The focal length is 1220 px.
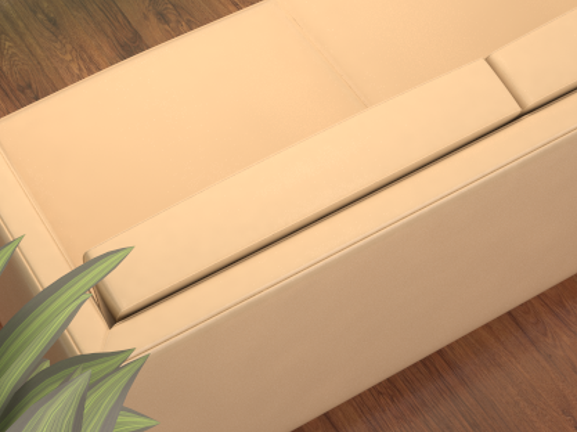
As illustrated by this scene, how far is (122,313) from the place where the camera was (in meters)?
1.91

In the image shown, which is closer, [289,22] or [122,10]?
[289,22]

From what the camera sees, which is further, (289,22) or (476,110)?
(289,22)

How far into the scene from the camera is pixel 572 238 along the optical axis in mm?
2542

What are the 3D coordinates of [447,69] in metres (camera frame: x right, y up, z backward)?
(0.35, 0.32, -2.73)

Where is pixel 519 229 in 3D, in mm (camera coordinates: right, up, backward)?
(428, -25, -2338)

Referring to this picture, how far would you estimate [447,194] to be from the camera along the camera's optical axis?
81.9 inches

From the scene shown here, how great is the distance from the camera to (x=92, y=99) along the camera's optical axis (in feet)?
8.62

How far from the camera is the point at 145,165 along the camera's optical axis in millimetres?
2537

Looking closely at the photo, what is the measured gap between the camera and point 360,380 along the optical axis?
2.48 metres

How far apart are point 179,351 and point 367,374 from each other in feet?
2.15

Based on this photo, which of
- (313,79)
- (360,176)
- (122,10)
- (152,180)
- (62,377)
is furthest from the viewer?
(122,10)

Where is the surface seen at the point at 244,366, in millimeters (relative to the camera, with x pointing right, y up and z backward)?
(-77, -259, -2104)

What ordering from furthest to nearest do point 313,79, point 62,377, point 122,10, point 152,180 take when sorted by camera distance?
point 122,10 → point 313,79 → point 152,180 → point 62,377

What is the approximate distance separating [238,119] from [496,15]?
2.14 ft

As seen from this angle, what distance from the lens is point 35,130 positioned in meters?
2.58

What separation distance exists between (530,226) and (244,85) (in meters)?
0.70

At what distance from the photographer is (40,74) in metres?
3.21

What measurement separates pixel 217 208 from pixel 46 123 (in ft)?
2.45

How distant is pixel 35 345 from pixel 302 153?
834 millimetres

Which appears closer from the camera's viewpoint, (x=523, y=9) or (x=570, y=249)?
(x=570, y=249)

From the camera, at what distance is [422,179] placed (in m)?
2.09

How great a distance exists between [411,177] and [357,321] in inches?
12.1
